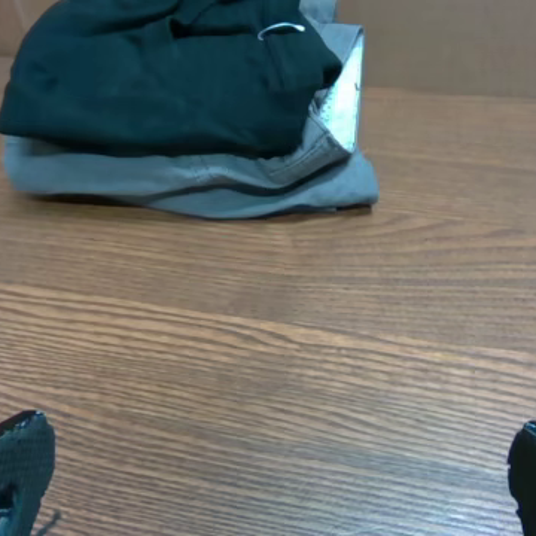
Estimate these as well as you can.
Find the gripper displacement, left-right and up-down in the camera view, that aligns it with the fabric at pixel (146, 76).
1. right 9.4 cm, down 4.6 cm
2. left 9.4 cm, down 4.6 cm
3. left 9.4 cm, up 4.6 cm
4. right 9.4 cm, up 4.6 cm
3
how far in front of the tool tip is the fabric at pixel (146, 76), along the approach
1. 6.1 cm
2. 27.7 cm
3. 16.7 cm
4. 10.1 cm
2
